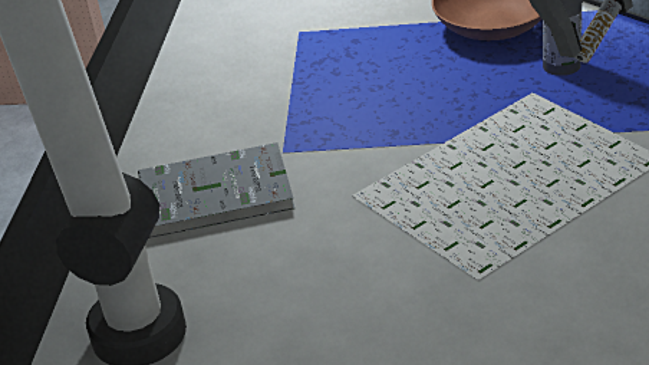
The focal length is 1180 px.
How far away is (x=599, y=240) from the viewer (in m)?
1.260

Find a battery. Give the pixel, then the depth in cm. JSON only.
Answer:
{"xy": [598, 29], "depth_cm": 88.5}

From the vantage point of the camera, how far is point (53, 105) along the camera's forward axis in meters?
1.019

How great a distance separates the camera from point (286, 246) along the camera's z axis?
1310mm

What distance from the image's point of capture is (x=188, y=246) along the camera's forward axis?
1.329m

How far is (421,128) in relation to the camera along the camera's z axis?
146.6 cm

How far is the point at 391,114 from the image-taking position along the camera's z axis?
149.9cm

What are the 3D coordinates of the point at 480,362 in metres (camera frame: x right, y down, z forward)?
(0.150, 0.174, 1.134)

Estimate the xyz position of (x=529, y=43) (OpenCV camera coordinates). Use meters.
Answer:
(0.276, -0.186, 1.601)

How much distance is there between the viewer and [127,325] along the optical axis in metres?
1.168

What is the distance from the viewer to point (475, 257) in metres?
1.258
